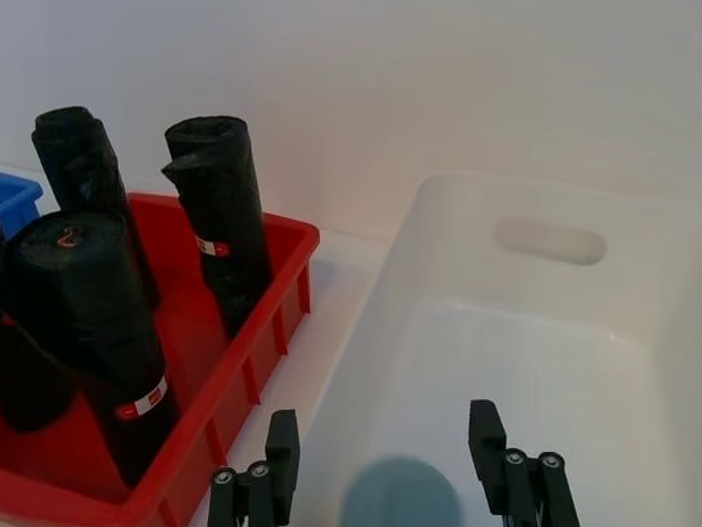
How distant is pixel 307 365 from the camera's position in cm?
37.7

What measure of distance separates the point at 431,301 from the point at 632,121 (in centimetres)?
19.6

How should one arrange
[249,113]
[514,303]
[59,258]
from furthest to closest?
[249,113] > [514,303] > [59,258]

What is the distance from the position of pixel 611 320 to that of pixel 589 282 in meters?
0.036

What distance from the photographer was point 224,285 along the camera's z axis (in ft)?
1.154

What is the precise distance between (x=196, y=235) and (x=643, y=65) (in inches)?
12.39

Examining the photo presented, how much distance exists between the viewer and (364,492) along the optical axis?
0.985 feet

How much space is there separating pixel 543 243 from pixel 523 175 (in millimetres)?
70

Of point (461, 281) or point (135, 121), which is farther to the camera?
point (135, 121)

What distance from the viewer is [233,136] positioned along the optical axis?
0.300 m

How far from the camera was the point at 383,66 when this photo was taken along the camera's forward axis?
0.398 meters

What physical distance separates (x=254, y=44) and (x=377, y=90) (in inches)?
4.23

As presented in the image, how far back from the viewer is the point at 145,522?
0.738ft

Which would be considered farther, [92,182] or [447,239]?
[447,239]

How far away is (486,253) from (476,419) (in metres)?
0.249

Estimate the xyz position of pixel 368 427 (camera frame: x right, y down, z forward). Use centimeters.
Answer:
(1.1, 10.3, 32.5)

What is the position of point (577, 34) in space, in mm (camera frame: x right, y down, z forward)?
(152, -154, 340)

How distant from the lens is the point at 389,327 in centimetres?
33.5

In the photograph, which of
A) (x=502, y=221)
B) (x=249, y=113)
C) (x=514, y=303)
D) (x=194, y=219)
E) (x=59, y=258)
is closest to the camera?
(x=59, y=258)

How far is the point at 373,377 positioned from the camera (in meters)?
0.315

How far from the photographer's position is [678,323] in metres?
0.334

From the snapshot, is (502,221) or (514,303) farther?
(514,303)

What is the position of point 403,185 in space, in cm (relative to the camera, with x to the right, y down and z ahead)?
(4.7, -6.9, 45.6)
